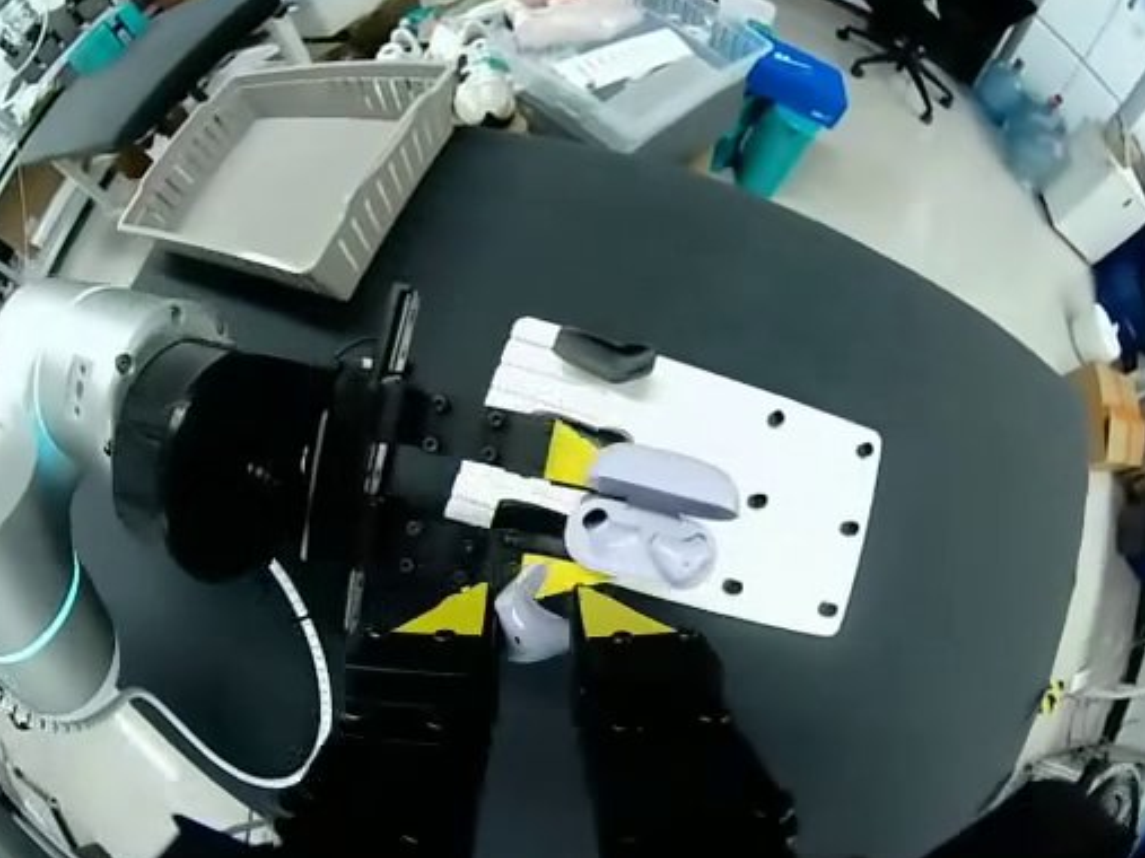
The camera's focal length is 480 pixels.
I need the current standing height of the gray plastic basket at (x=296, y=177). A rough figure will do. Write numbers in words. three inches
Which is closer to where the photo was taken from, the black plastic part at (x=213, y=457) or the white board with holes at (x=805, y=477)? the black plastic part
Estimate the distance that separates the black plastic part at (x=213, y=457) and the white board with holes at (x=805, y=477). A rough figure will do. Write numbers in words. thirteen inches
